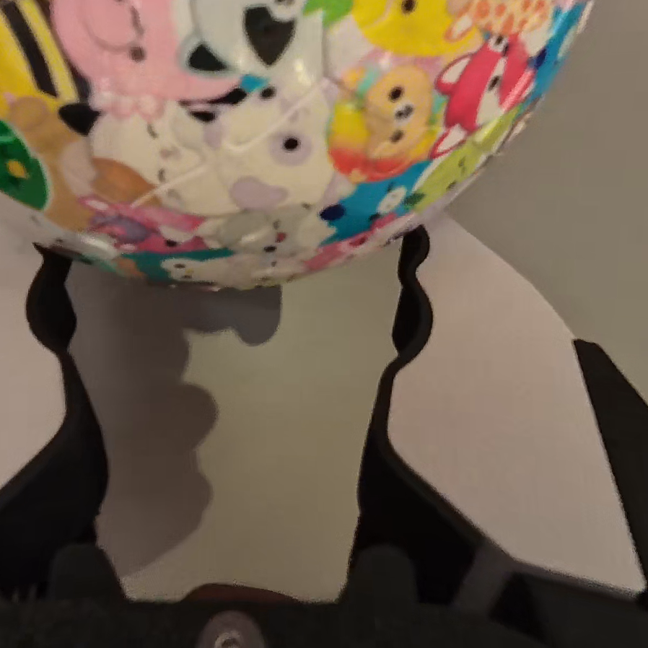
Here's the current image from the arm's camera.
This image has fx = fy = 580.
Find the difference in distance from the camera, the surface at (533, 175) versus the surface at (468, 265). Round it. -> 0.11 m
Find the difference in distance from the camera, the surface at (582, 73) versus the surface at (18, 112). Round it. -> 0.16 m
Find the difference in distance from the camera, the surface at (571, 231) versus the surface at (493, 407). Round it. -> 0.14 m
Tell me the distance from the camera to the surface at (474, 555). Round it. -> 0.07 m
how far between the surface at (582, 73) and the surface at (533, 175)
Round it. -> 0.04 m
